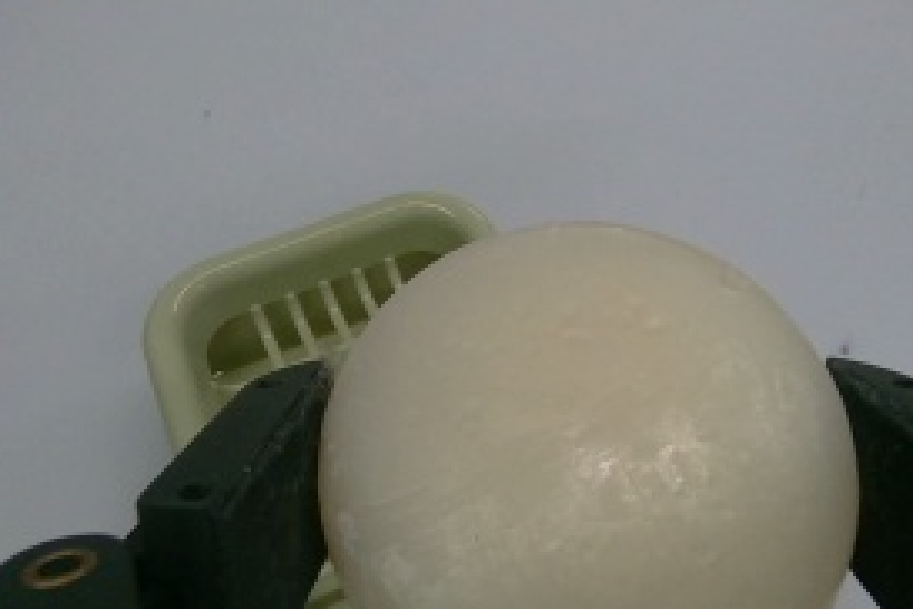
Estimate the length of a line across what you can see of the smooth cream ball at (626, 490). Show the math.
True size ≈ 5.9 cm
Opposite edges: (322, 490), (854, 490)
Size in the image = 854 - 322 = 532 px
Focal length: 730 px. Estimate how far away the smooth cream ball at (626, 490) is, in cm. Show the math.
Distance = focal length * true size / size in the image = 730 * 5.9 / 532 = 8.1 cm
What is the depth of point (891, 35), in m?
0.28
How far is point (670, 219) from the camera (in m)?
0.23
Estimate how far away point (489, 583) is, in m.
0.07
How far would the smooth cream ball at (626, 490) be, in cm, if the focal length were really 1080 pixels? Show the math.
Distance = focal length * true size / size in the image = 1080 * 5.9 / 532 = 12.0 cm
